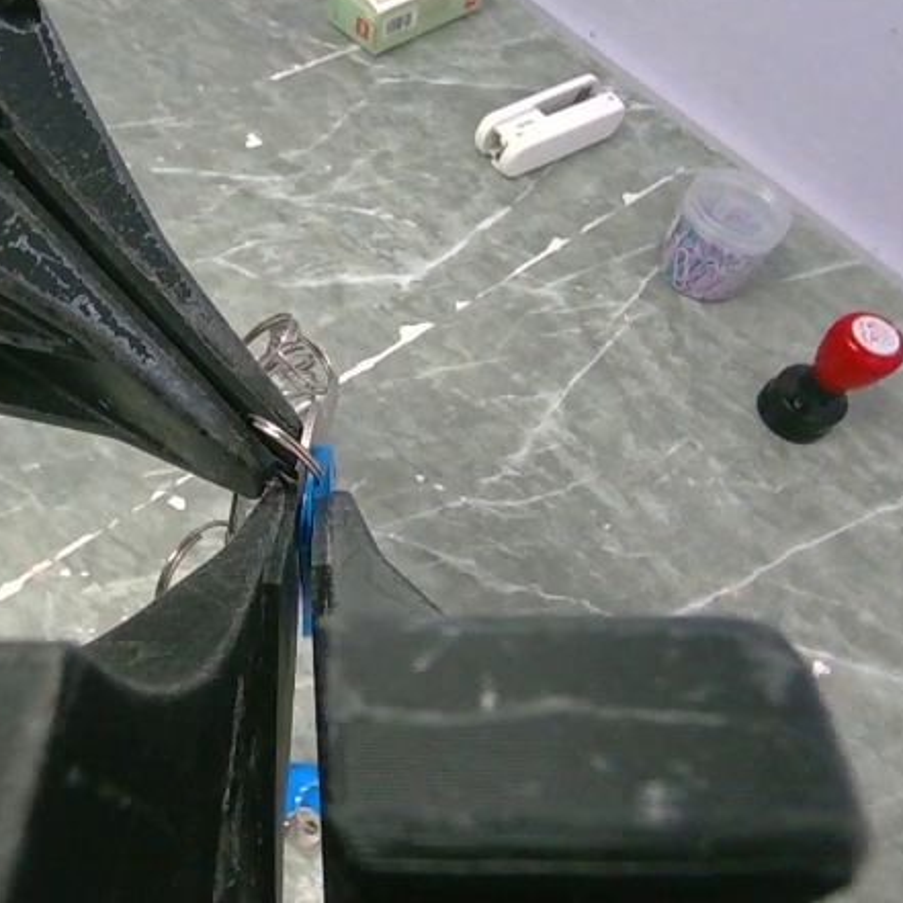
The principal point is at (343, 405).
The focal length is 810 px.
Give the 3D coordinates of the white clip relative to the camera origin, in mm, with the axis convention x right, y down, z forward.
(127, -178, 518)
